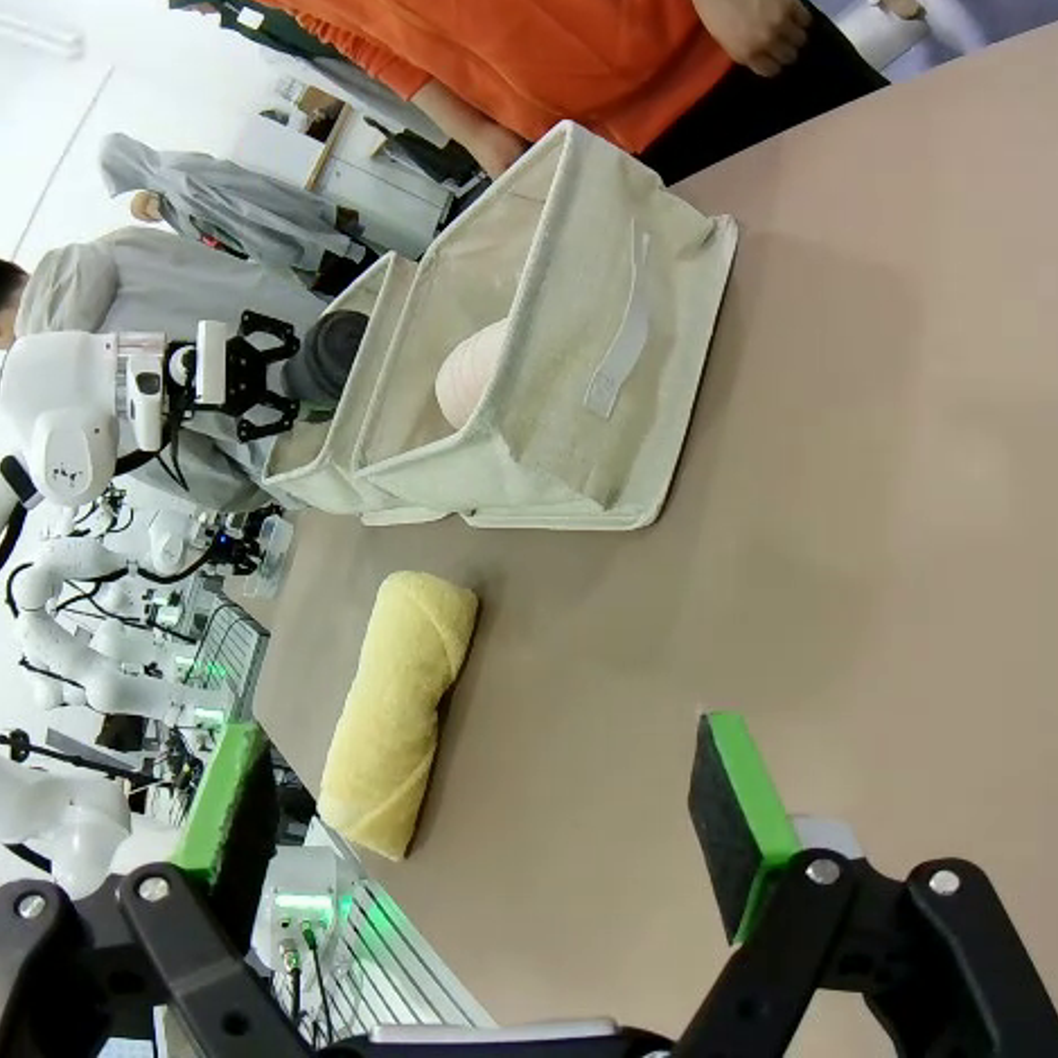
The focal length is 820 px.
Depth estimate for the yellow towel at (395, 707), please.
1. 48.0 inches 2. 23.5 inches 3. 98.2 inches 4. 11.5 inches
2
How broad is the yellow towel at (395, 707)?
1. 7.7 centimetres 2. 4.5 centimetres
1
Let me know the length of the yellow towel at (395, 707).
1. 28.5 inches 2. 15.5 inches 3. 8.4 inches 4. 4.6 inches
3
